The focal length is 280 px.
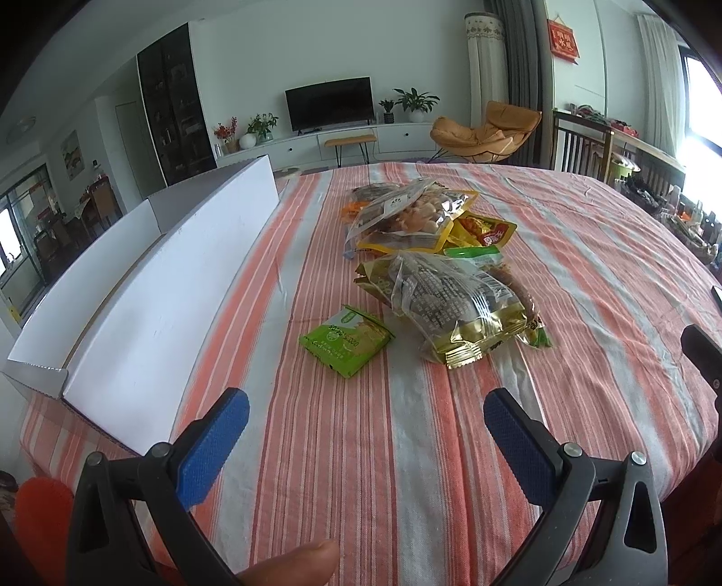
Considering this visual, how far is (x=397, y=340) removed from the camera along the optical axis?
0.21m

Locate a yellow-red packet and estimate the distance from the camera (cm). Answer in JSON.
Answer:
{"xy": [485, 228], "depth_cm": 30.9}

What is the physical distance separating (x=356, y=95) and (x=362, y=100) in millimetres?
82

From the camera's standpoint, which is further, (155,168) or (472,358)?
(155,168)

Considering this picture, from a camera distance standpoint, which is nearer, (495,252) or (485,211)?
(495,252)

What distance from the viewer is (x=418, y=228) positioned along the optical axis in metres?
0.27

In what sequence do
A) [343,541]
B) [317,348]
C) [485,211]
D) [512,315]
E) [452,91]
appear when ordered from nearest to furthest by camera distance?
[343,541]
[512,315]
[317,348]
[485,211]
[452,91]

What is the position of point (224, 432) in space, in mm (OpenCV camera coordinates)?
(-50, 44, 82)

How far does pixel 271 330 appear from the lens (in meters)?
0.24

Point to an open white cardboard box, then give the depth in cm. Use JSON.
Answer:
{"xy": [135, 289], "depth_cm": 14.7}

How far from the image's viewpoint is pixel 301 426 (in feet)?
0.55

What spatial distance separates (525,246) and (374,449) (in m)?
0.29

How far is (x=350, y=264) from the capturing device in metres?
0.30

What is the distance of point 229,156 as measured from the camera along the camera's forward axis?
2.42 m

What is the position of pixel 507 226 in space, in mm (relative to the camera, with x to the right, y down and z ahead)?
(173, -101, 296)

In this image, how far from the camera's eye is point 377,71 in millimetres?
2001

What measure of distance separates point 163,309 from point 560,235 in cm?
46.9

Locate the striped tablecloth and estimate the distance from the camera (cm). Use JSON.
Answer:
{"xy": [361, 451], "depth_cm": 15.3}

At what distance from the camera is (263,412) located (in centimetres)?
17.7

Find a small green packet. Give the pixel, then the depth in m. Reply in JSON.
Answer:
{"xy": [345, 341], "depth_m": 0.208}

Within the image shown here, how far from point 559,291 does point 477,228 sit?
0.13 meters
